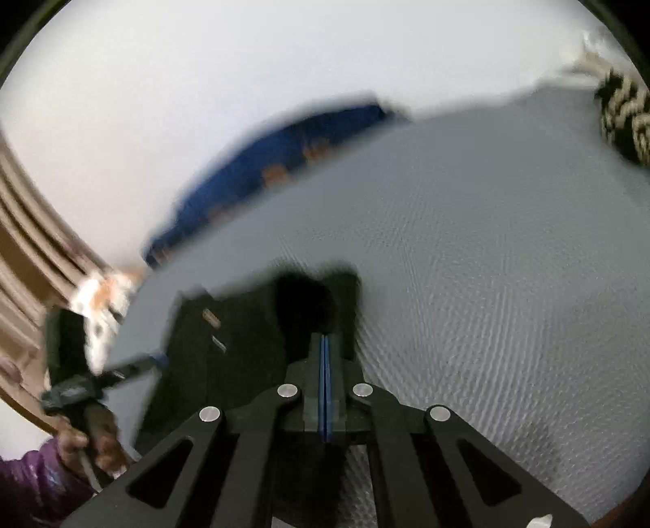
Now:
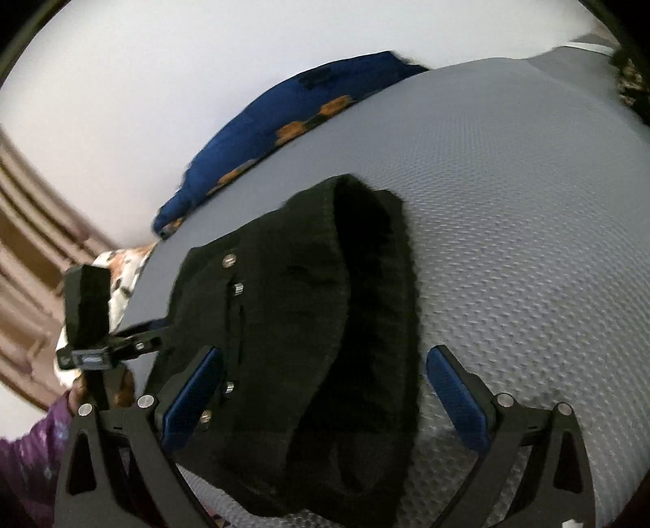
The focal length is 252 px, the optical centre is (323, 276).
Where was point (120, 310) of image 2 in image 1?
[112, 334]
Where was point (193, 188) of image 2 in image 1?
[182, 222]
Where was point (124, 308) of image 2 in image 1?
[116, 333]
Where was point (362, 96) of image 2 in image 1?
[341, 140]
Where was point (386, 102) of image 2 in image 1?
[364, 151]
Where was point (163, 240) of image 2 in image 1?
[154, 272]
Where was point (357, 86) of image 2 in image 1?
[338, 132]
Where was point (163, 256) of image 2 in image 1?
[154, 287]
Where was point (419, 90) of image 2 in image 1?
[397, 138]
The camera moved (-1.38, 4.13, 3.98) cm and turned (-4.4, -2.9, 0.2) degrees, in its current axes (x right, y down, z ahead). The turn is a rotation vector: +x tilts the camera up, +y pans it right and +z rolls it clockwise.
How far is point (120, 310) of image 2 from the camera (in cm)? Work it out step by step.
In image 1: (112, 334)
Lens distortion: too large to triangulate
Depth by eye ~ 64.1 cm
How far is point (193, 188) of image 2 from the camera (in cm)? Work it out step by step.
In image 1: (182, 222)
Lens distortion: too large to triangulate
Depth by eye ~ 56.4 cm
